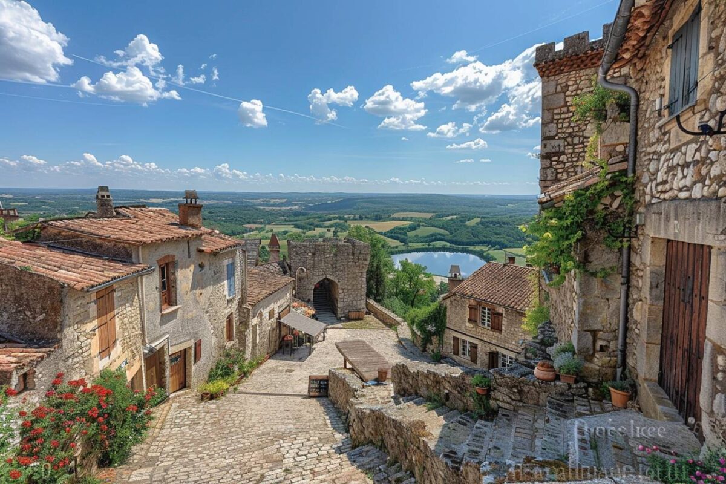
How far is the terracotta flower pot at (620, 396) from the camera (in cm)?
498.4
